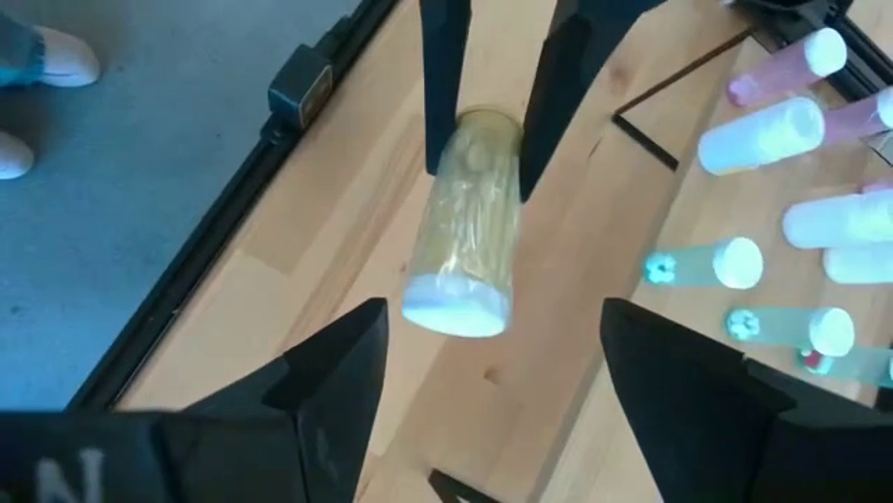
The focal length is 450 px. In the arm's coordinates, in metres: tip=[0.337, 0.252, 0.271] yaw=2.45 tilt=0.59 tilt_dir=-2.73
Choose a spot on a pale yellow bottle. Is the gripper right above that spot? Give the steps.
Pale yellow bottle: at (456, 294)
Where the gripper would land: (487, 326)
Offset right in the image: about -0.009 m
Offset up in the image: about 0.007 m
Image right, in the arm's axes = (cos(yaw), sin(yaw)) = (cos(2.45), sin(2.45)) = (-0.770, 0.638)
Image up, in the arm's axes = (-sin(yaw), cos(yaw)) = (-0.638, -0.770)
Move = offset right * image right + offset up * image up = -0.009 * (-0.770, 0.638) + 0.007 * (-0.638, -0.770) = (0.002, -0.011) m
Goal = tip + move = (0.337, 0.252) + (0.002, -0.011) = (0.339, 0.241) m
Length of the move = sqrt(0.002^2 + (-0.011)^2) = 0.011 m
Lined up (within 0.02 m)? 0.011 < 0.02, so yes
